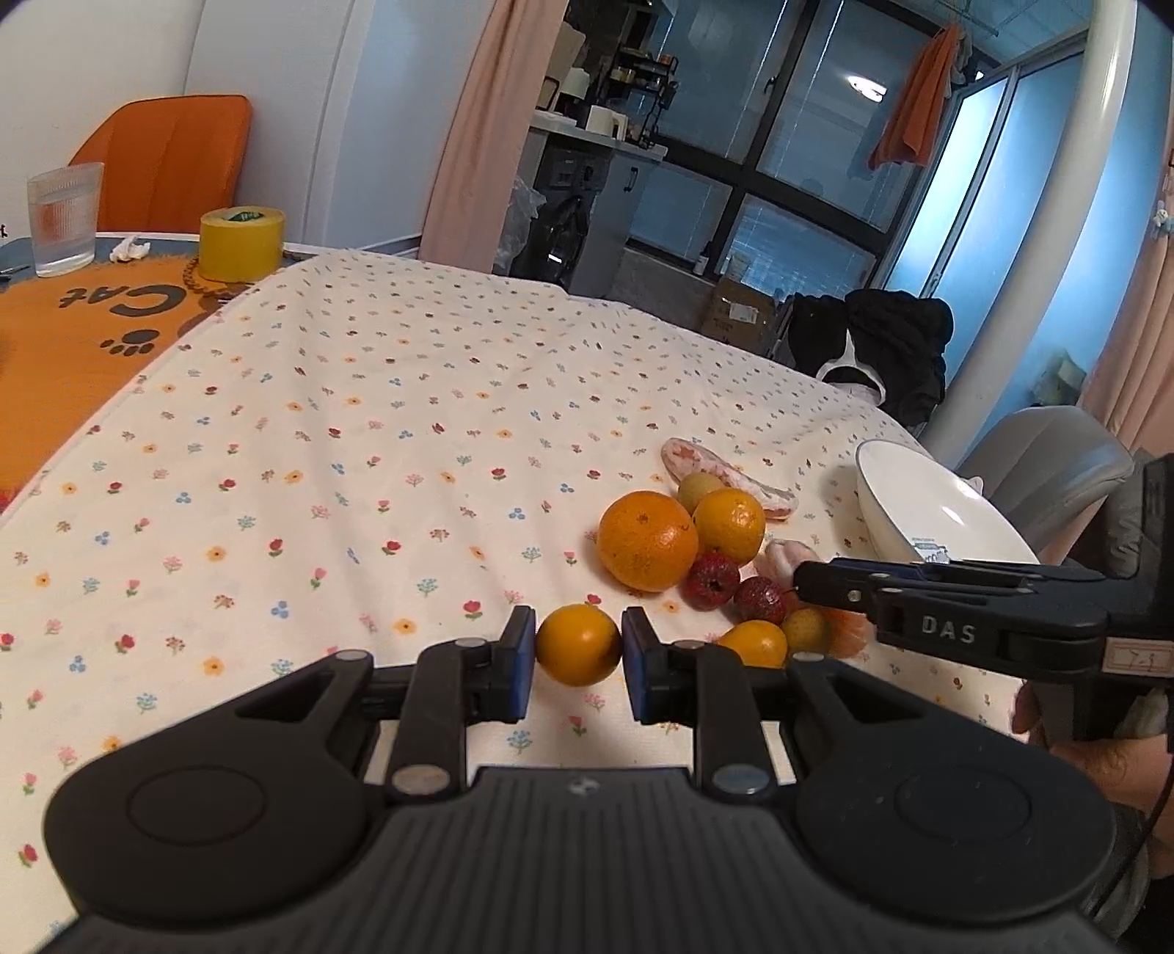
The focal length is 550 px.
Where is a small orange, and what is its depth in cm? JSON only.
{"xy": [577, 644], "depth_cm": 13.7}
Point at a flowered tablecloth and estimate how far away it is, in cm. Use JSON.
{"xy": [367, 456], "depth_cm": 24.8}
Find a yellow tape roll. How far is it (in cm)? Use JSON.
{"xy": [241, 243], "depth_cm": 34.4}
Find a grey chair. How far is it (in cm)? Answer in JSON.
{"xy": [1050, 456], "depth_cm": 87.7}
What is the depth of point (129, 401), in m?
0.209
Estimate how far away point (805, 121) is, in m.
2.081
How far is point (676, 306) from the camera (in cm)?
268.5
